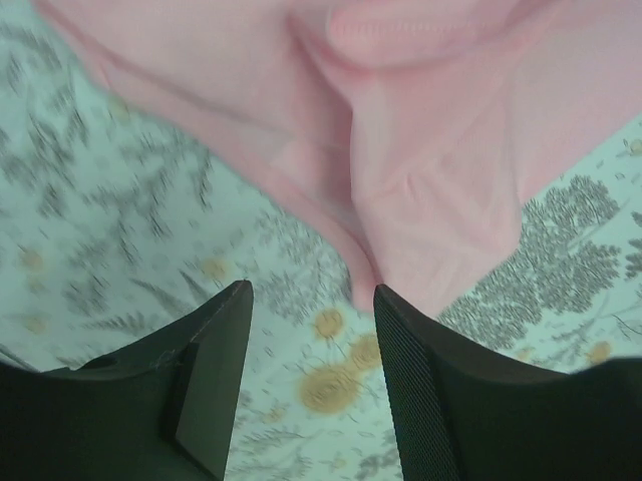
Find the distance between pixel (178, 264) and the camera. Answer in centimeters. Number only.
22.3
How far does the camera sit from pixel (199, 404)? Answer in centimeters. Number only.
8.7
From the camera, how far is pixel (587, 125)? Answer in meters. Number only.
0.228
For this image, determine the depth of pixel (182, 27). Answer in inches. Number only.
6.9
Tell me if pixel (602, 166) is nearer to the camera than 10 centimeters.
No.
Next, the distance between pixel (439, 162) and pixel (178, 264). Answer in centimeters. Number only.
15.9
